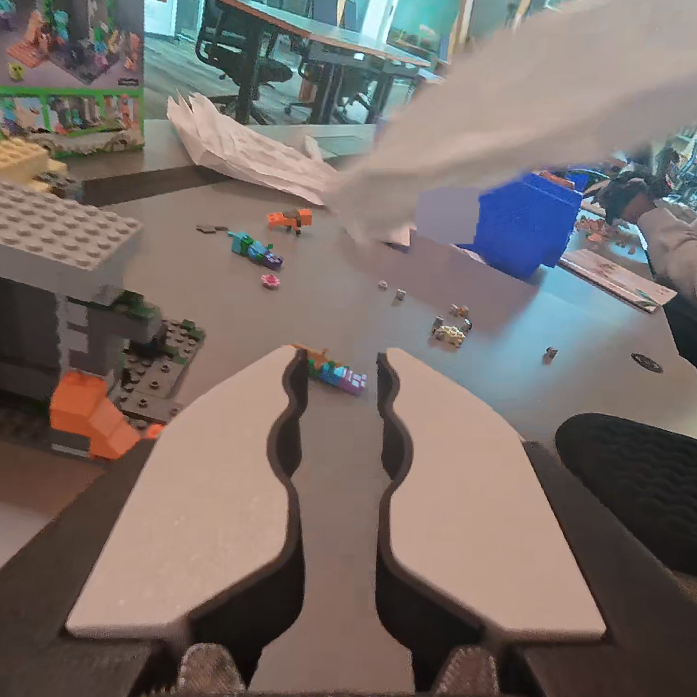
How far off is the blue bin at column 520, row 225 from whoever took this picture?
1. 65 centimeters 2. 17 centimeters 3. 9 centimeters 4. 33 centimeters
1. 65 centimeters
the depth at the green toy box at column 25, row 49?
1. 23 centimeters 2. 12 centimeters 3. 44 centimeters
3. 44 centimeters
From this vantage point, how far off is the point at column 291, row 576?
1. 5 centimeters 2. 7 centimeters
2. 7 centimeters
